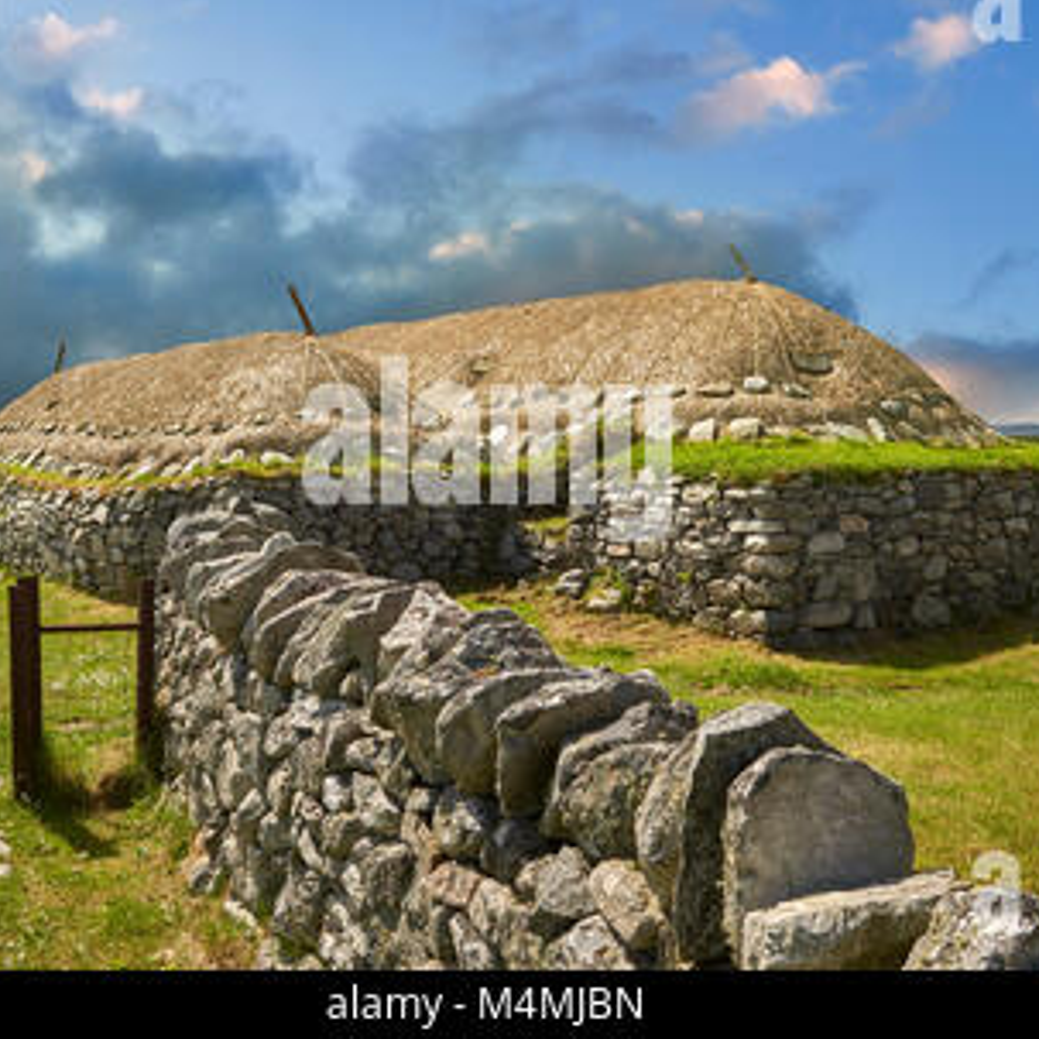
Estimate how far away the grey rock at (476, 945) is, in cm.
391.7
